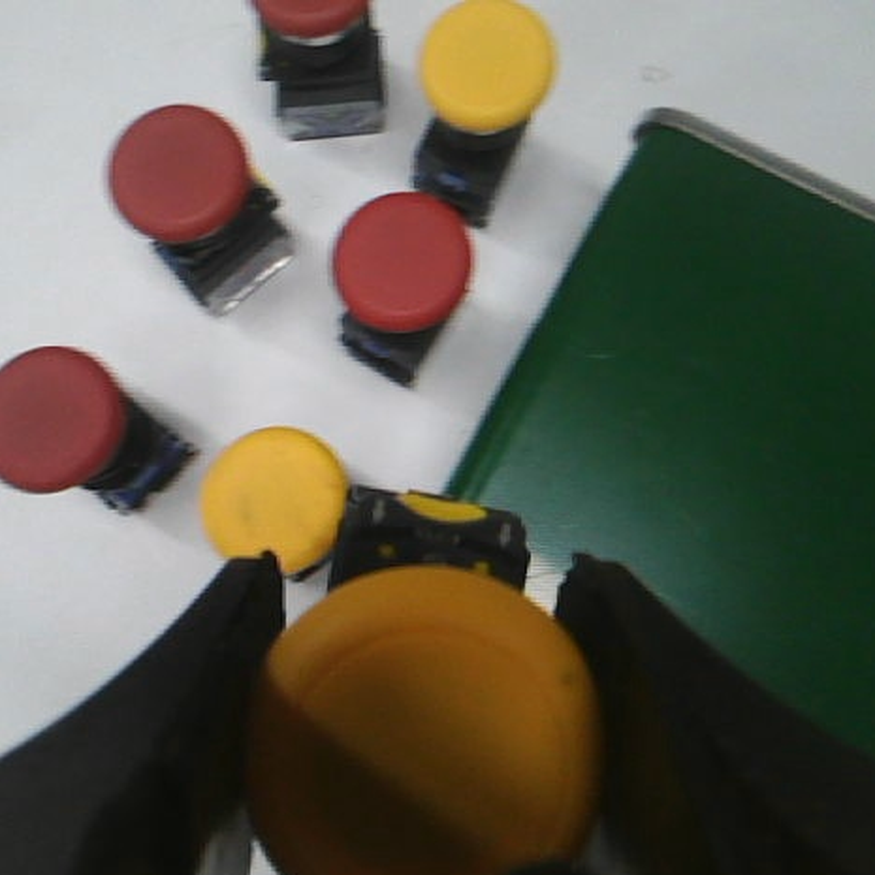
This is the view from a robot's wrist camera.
Q: Kindly provide the distance between the yellow button located at (488, 47) and the red button located at (405, 254). Answer in m.
A: approx. 0.062 meters
Q: Any idea how wide the red button located at (405, 254) is? Answer in m.
A: approx. 0.036 meters
